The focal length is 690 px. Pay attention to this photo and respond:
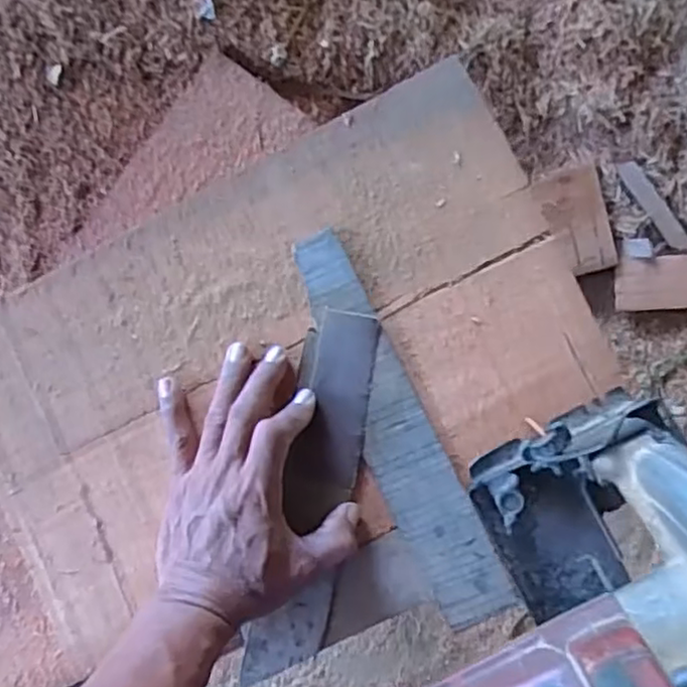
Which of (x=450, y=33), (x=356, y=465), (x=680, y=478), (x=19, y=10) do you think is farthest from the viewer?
(x=450, y=33)

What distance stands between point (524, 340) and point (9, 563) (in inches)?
15.47

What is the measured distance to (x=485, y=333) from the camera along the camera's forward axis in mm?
443

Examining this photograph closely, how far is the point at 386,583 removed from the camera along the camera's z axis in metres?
0.436

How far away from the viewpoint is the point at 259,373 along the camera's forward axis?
17.09 inches

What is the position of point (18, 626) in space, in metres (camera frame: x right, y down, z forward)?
(-0.232, 0.202, 0.485)

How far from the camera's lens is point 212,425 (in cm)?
42.7

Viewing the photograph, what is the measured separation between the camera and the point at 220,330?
1.509 ft

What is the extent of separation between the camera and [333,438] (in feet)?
1.446

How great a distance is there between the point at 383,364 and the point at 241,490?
0.119 metres

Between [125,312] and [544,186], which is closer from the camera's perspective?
[125,312]

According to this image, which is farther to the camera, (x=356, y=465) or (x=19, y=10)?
(x=19, y=10)

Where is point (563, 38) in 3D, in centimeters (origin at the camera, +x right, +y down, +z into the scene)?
(28.0, -38.6, 90.1)

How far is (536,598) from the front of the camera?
41.8 centimetres

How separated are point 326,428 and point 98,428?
0.155m

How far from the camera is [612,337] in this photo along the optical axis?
0.926m

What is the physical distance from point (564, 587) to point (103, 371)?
1.080 ft

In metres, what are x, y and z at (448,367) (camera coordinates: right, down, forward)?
(0.067, 0.015, 0.444)

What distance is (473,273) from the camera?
0.448 m

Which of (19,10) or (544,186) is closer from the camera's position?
(19,10)

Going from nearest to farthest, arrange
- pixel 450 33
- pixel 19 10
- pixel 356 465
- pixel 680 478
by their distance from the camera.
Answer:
pixel 680 478 < pixel 356 465 < pixel 19 10 < pixel 450 33

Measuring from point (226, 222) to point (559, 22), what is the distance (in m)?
0.652

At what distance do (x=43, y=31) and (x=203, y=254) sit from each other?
50.6 cm
